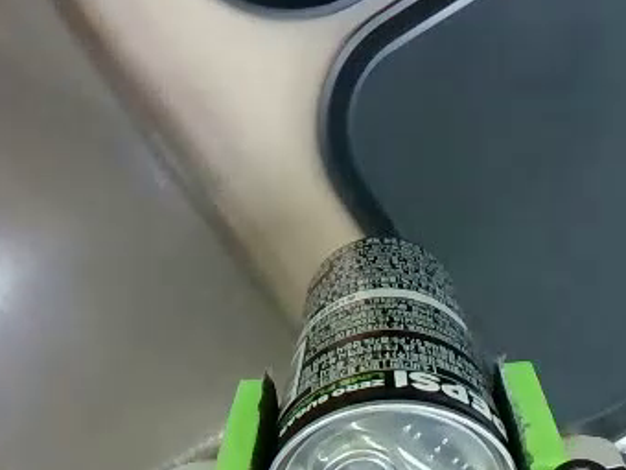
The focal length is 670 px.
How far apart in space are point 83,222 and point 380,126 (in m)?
0.157

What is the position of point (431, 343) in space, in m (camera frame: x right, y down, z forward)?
(0.024, 0.022, 0.134)

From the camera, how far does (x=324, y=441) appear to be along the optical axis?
0.116 meters

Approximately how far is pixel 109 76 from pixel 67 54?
25 millimetres

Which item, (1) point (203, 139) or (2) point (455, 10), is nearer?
(2) point (455, 10)

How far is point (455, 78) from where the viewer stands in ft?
0.961

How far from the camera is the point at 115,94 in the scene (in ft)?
1.000

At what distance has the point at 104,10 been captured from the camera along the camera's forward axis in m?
0.293

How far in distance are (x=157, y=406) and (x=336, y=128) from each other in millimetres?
188

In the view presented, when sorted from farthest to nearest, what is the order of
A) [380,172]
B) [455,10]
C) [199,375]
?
1. [199,375]
2. [380,172]
3. [455,10]

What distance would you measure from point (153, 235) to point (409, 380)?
23.2 centimetres

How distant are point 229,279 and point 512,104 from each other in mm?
162

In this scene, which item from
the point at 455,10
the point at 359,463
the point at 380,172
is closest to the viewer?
the point at 359,463

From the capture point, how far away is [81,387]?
36.6 cm

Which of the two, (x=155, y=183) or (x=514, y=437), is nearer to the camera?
(x=514, y=437)

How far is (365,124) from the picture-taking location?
303mm

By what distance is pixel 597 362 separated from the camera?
0.340m

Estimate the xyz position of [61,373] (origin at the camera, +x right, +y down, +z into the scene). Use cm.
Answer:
(-14.5, 8.1, 36.3)

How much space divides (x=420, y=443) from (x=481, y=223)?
0.216m

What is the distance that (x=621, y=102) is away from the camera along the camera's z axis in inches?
11.45

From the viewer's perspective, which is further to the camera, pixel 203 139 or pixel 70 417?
pixel 70 417

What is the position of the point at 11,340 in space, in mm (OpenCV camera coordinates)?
(-174, 62, 358)

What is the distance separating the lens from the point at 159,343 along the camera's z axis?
351 mm
